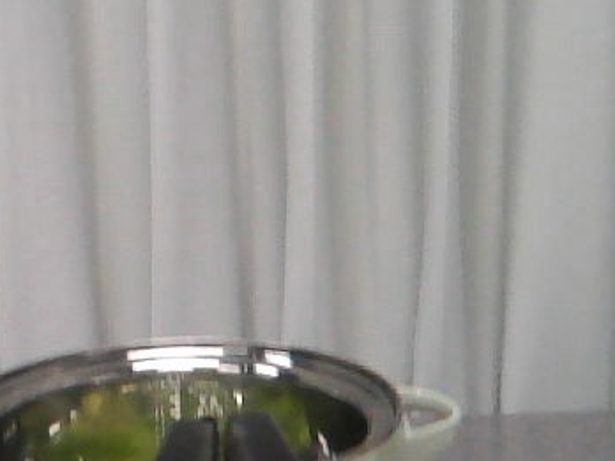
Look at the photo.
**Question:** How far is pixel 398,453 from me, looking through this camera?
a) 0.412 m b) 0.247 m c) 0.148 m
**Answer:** a

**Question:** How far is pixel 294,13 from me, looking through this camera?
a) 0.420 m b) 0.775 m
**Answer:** b

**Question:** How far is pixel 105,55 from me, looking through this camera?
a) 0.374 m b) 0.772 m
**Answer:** b

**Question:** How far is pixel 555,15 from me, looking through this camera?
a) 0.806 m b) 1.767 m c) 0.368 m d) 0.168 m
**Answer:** a

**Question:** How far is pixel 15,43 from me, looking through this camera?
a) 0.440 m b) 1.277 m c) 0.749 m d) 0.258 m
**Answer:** c

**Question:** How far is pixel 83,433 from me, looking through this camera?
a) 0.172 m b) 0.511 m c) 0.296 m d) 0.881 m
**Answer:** b

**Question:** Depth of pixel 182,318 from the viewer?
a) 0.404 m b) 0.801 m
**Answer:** b

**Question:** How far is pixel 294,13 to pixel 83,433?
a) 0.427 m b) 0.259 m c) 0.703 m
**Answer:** a

